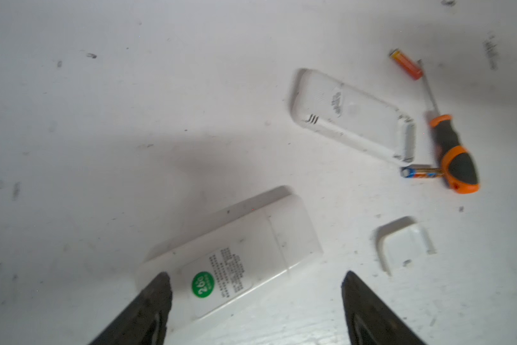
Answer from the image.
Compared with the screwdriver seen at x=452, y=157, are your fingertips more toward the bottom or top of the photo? bottom
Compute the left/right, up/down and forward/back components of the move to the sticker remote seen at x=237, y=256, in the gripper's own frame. 0.011 m to the left / 0.039 m down / 0.046 m forward
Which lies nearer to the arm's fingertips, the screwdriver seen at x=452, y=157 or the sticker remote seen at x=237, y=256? the sticker remote
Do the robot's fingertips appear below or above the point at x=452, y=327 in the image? above
